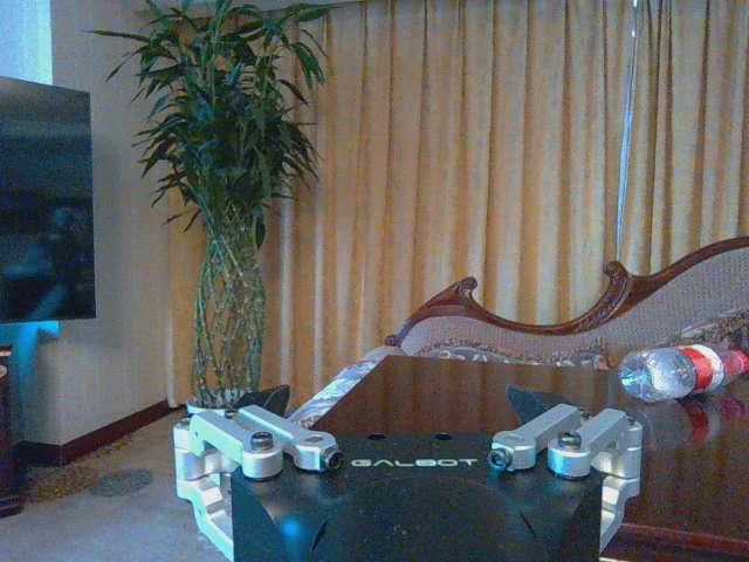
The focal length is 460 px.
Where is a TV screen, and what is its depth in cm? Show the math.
Position in the image: (46, 199)
Edge pixels: (48, 86), (48, 319)
Size in the image = 319 - 86 = 233 px
Physical size ≈ 93.2 cm
Depth = focal length · physical size / size in the image = 460 · 93.2 / 233 = 184.0 cm
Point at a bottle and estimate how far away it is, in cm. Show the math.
Position in the image: (679, 369)
Edge pixels: (681, 345), (686, 396)
Size in the image = √((686 - 681)² + (396 - 345)²) = 51 px
Physical size ≈ 6.4 cm
Depth = focal length · physical size / size in the image = 460 · 6.4 / 51 = 57.7 cm
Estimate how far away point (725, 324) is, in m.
1.495
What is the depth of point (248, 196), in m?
1.955
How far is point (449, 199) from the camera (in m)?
2.411
